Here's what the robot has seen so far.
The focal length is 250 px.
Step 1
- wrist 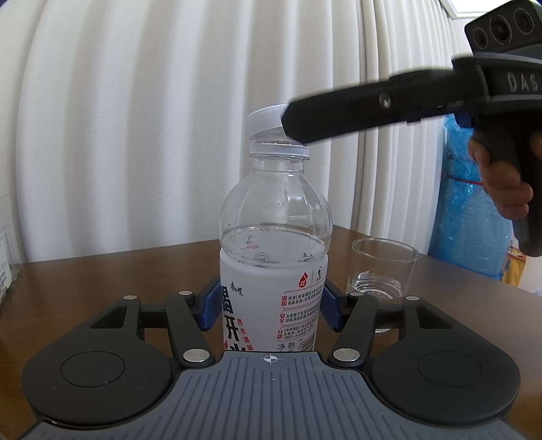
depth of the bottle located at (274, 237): 11 centimeters
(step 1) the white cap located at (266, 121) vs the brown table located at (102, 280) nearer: The white cap
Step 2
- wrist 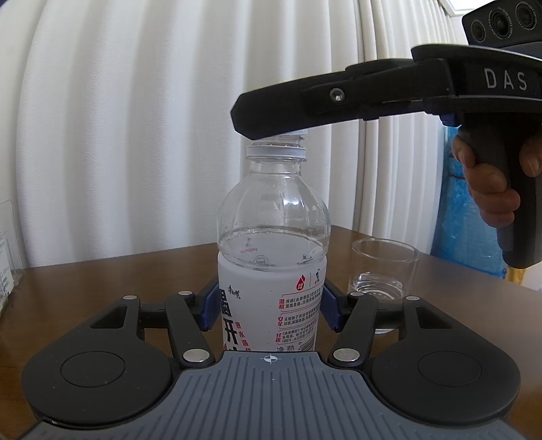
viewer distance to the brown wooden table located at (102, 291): 29 centimeters
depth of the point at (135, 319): 8 centimeters
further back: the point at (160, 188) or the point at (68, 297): The point at (160, 188)
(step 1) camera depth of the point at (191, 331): 7 centimeters
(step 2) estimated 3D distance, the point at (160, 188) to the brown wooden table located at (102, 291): 21 centimeters
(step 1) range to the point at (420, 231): 111 centimeters
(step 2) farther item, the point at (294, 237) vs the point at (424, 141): The point at (424, 141)
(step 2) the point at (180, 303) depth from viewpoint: 9 centimeters
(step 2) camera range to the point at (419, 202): 100 centimeters
